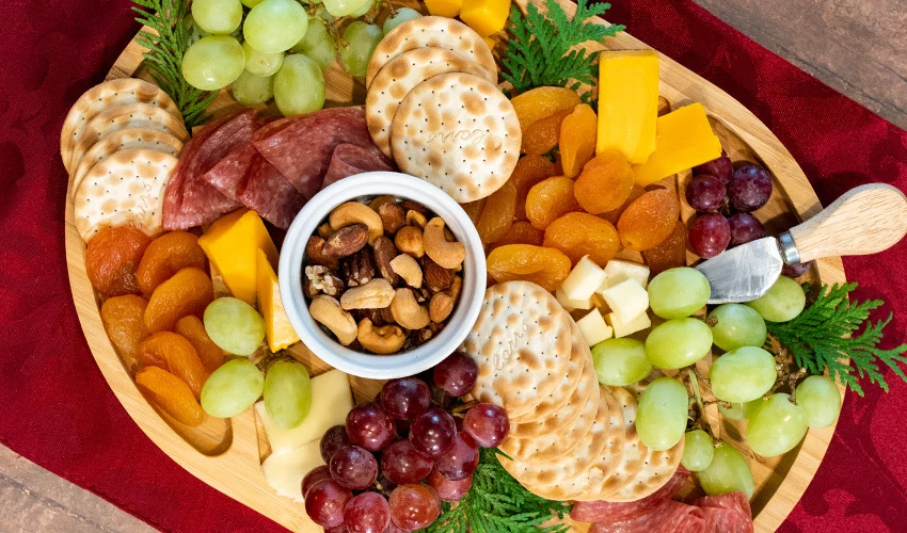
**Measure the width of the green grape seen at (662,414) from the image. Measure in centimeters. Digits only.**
2.3

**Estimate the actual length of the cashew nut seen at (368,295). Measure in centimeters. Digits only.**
2.3

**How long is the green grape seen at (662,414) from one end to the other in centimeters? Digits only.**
3.3

